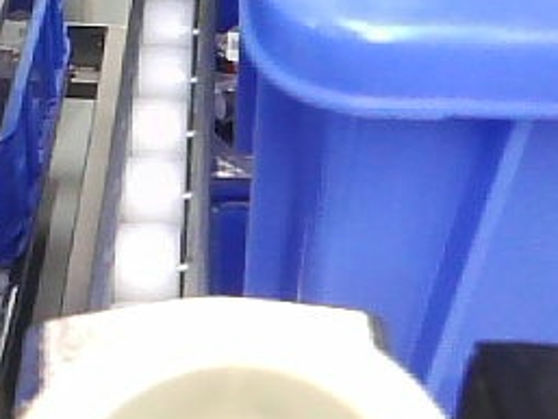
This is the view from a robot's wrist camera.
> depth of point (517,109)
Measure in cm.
17.1 cm
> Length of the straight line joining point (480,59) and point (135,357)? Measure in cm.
8.9 cm
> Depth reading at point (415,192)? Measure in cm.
20.2 cm
